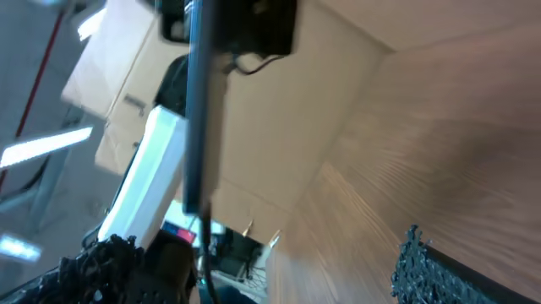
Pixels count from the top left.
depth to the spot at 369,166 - 0.629 m.
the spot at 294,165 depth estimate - 0.930 m.
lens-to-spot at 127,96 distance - 0.910 m.
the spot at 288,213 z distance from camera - 0.959 m.
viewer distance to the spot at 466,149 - 0.398 m.
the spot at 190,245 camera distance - 0.397 m.
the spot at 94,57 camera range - 0.849 m.
